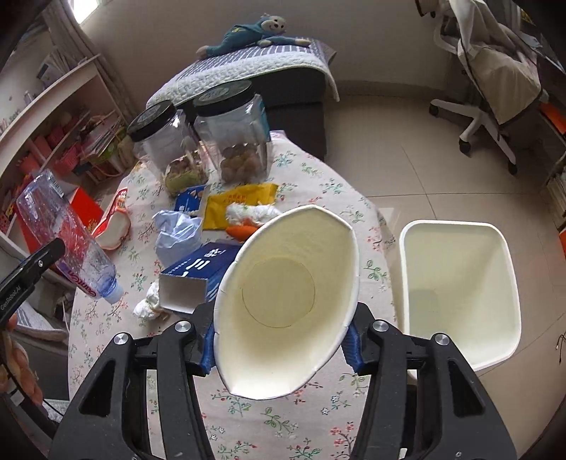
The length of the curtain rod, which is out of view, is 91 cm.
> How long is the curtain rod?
91 cm
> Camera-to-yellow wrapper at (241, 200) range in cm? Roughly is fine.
32
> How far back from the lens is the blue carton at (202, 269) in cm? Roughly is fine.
19
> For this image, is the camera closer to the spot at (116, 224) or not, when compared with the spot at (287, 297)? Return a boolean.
False
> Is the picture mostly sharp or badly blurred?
Mostly sharp
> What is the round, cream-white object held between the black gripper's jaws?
A plate or shallow bowl
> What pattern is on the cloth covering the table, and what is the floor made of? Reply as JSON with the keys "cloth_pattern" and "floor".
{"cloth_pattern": "floral", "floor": "tiles"}
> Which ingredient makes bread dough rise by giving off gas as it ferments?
Yeast
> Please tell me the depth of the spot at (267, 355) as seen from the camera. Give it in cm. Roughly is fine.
9
